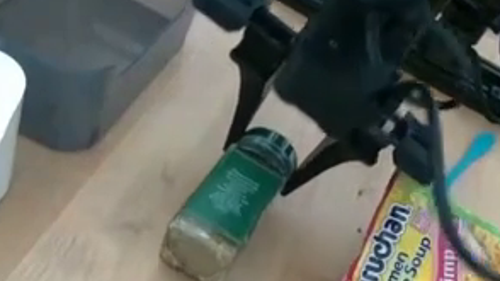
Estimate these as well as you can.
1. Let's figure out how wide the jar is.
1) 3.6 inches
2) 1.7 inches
2
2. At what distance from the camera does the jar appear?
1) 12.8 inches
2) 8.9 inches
1
